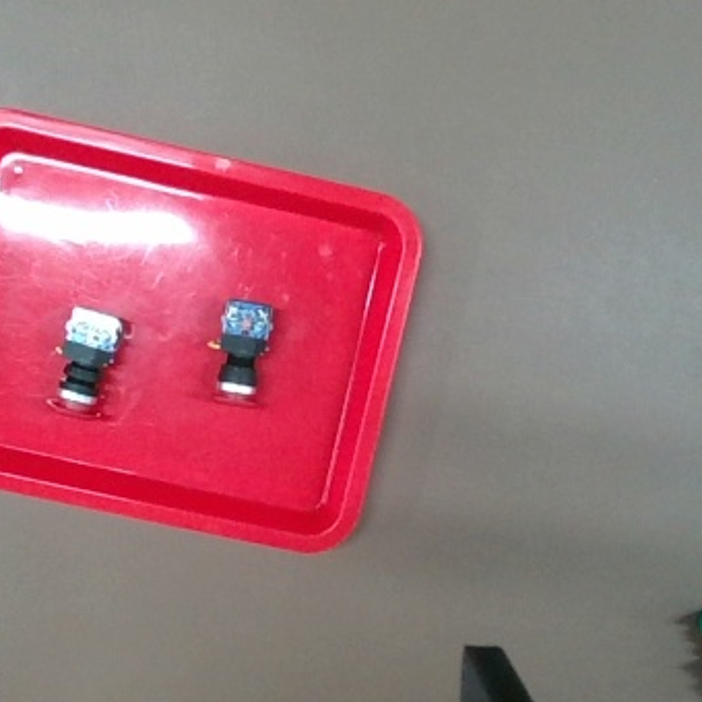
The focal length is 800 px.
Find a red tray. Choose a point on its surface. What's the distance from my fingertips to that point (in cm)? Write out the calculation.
Where the fingertips would meet: at (226, 693), depth ~ 16.4 cm
Red tray: at (67, 215), depth ~ 58.5 cm
Ahead = object depth - fingertip depth = 58.5 - 16.4 = 42.1 cm
Right of the fingertips ~ -14.3 cm
Down from the fingertips ~ -19.1 cm
Distance = sqrt(ahead**2 + right**2 + down**2) = sqrt(42.1**2 + (-14.3)**2 + (-19.1)**2) = 48.4 cm
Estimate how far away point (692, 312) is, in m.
0.611
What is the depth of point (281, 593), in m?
0.625
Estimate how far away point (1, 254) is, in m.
0.587
